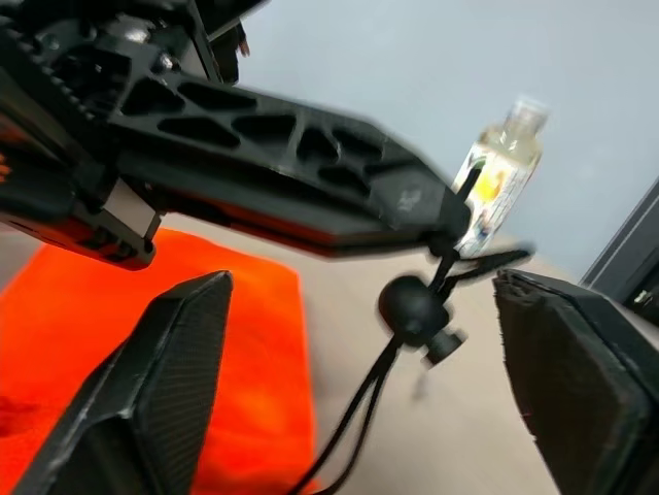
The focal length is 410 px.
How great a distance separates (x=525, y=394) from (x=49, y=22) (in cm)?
12.8

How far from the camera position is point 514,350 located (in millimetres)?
87

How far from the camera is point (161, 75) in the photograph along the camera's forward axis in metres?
0.085

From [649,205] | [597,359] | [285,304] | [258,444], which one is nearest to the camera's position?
[597,359]

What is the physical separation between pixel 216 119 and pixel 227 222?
0.023m

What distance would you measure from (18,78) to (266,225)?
4.9cm

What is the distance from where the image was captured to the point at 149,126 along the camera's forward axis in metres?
0.081

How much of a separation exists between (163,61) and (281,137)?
3.2 cm

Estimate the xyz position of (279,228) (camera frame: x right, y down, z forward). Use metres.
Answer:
(-0.009, -0.004, 0.085)

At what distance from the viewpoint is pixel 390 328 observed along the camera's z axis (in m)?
0.100

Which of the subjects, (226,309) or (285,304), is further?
(285,304)

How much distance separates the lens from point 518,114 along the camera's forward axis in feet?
1.315

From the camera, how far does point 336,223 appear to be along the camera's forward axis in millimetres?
79

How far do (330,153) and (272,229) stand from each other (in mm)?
20

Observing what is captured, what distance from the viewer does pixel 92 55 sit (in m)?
0.087

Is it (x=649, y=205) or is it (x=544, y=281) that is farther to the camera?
(x=649, y=205)

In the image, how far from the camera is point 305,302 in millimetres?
287

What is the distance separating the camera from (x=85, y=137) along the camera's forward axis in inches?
3.05

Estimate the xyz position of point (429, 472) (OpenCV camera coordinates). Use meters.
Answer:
(0.051, 0.109, 0.196)

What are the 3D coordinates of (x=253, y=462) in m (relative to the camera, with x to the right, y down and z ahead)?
(-0.028, 0.085, 0.160)

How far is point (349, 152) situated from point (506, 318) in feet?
0.171

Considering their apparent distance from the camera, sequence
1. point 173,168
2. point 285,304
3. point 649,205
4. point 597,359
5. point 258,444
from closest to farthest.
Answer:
point 597,359, point 173,168, point 258,444, point 285,304, point 649,205

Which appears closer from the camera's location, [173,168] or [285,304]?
[173,168]
